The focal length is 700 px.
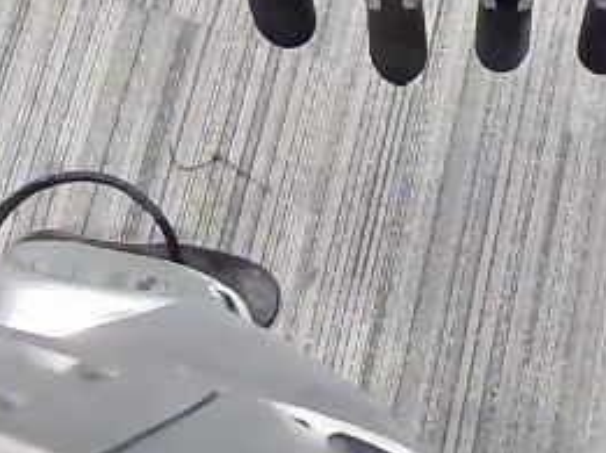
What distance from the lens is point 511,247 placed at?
60.9 cm

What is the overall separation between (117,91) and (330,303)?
24.0cm

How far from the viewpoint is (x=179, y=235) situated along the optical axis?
1.989ft

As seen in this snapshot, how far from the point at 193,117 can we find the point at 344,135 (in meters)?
0.12

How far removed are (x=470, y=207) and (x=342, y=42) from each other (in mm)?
181

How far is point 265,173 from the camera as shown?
60.3 centimetres

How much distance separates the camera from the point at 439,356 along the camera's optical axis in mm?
615

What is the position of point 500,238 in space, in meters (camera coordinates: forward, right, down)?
(0.608, 0.173, 0.012)

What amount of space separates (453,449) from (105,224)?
342mm

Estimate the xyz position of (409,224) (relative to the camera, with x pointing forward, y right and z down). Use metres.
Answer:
(0.607, 0.091, -0.001)

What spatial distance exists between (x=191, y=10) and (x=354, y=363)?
32.0 centimetres

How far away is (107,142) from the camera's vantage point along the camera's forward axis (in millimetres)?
601

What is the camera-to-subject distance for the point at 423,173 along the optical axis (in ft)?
1.98

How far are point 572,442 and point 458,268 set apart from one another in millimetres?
192

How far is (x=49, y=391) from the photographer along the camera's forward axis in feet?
0.57

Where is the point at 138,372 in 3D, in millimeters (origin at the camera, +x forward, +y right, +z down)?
(222, -44, 40)

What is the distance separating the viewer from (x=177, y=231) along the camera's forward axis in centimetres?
60.6

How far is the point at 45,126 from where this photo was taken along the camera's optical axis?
1.970 feet
